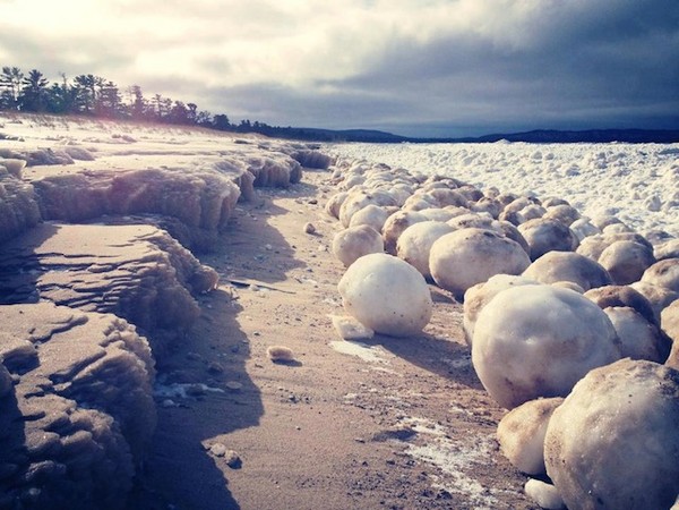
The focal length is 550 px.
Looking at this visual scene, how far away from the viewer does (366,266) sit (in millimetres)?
4633

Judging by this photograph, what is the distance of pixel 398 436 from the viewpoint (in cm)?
306

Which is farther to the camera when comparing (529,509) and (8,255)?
(8,255)

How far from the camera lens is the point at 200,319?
4328 mm

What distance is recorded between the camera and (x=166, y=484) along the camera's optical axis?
8.03 ft

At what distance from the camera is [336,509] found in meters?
2.46

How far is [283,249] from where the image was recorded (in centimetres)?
739

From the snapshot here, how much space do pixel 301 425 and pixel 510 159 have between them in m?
21.0

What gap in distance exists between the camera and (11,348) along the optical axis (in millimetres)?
2449

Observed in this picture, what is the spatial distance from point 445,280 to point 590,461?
11.0 ft

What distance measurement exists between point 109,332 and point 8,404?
0.75 metres

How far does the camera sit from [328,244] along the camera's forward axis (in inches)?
320

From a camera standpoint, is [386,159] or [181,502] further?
[386,159]

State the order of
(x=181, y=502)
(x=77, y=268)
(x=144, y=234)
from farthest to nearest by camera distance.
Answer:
(x=144, y=234)
(x=77, y=268)
(x=181, y=502)

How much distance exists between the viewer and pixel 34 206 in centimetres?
453

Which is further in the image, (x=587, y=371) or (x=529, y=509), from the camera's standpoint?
(x=587, y=371)

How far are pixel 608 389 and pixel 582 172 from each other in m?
16.0

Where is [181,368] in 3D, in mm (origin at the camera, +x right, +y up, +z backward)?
(-993, -715, -3457)

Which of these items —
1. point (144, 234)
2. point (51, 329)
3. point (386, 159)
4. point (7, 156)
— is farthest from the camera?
point (386, 159)

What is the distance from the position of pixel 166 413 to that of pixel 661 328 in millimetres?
3261

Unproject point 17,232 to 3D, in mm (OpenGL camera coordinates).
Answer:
(-2494, 171, -4258)

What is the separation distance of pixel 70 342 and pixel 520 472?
235cm

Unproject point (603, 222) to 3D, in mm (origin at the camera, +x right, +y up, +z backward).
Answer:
(4372, 534, -9094)
